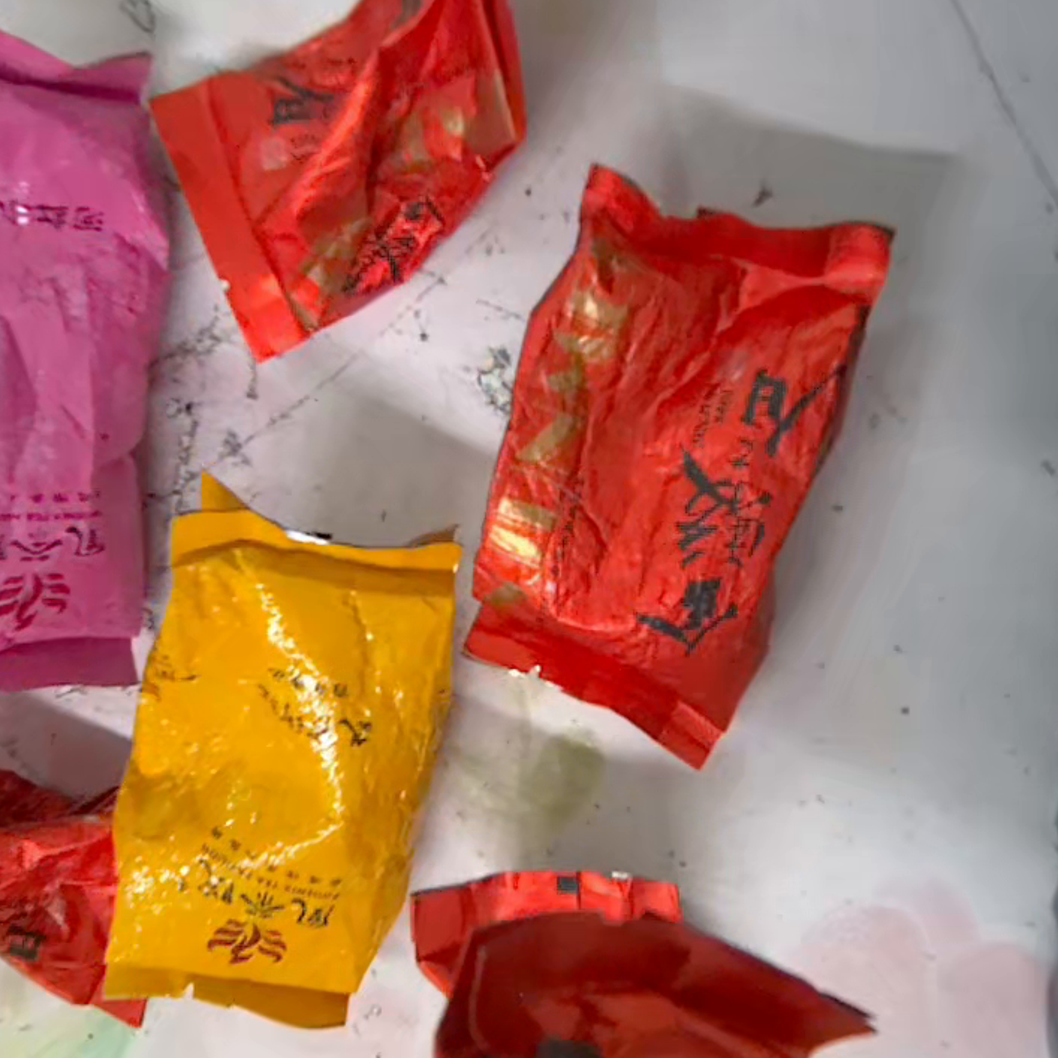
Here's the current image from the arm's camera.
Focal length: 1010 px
1. 8.7 centimeters of clearance, enough for the yellow tea bag at pixel (292, 695)?
Yes.
2. How far away does the yellow tea bag at pixel (292, 695) sit from the point where this was shot? A rough figure will do. Reply in plain English.
About 19 centimeters from the camera.
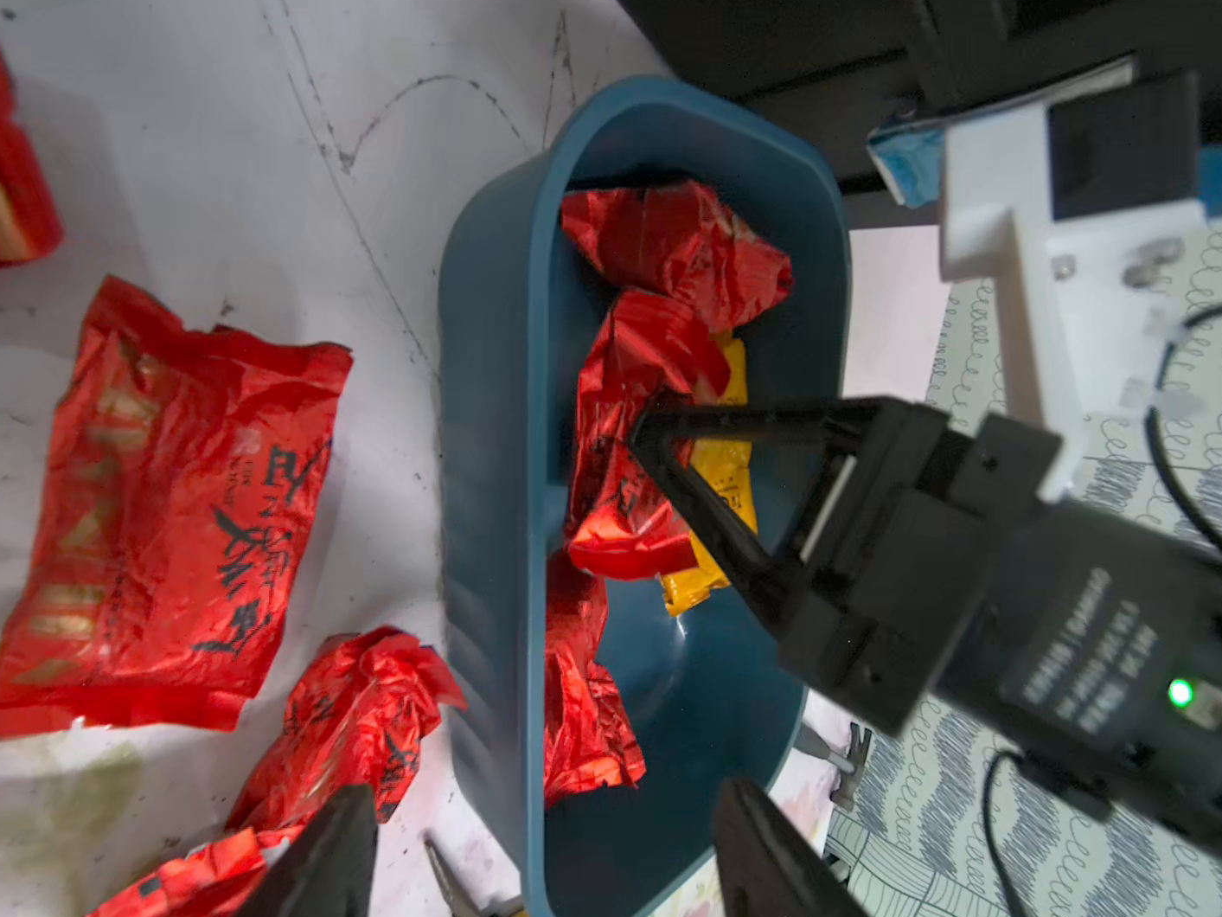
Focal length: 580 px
3. How far away does the red sachet at pixel (190, 439) sit from the point where this was shot? A rough figure will do. Reply in plain English.
About 13 centimeters from the camera.
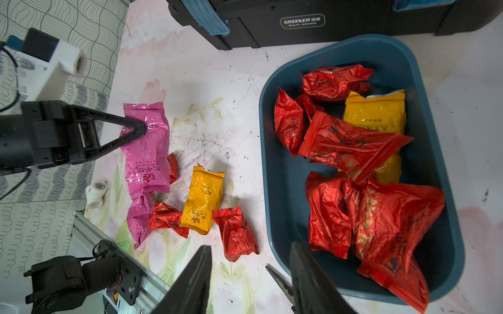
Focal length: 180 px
4. How far away does the yellow tea bag at pixel (205, 191) sit from the point where this was shot? A rough figure will do. Reply in plain English.
About 30 centimeters from the camera.
